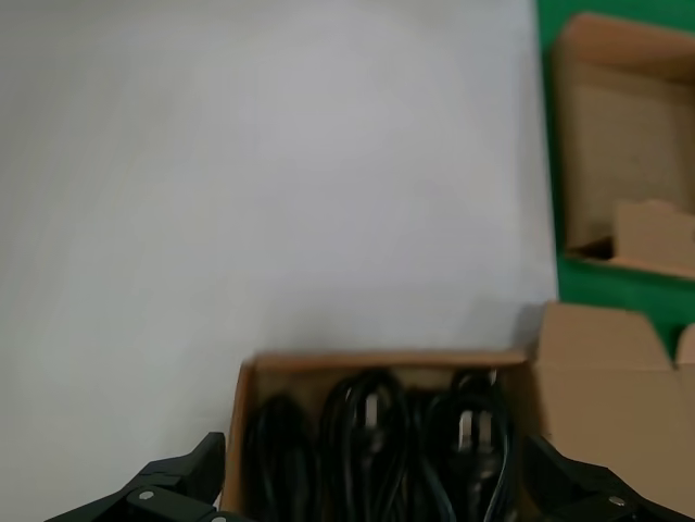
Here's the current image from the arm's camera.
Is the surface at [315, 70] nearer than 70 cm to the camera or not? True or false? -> True
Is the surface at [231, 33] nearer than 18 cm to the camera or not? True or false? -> False
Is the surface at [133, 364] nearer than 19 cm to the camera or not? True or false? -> False
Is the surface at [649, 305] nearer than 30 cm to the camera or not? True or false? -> False
